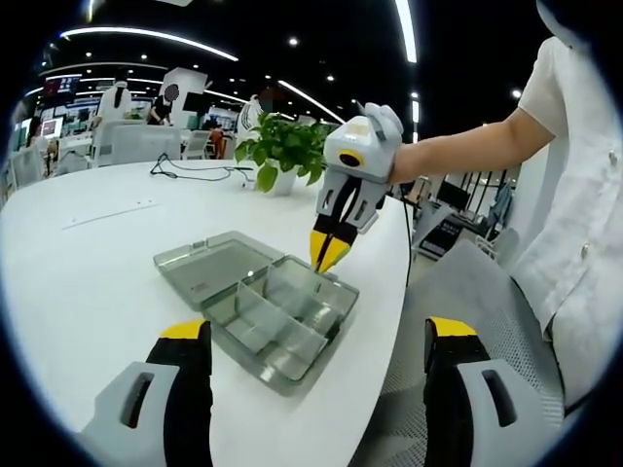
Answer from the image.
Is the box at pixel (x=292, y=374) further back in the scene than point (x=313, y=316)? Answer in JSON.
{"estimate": false}

